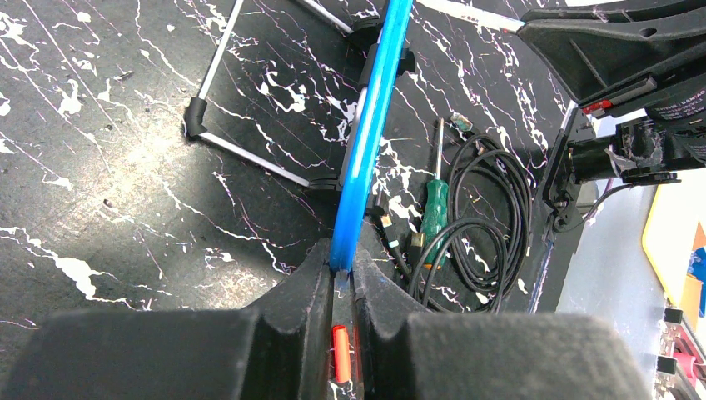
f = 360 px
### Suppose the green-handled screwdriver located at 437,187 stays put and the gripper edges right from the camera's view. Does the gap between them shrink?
yes

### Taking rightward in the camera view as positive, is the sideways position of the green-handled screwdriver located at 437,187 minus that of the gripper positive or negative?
positive

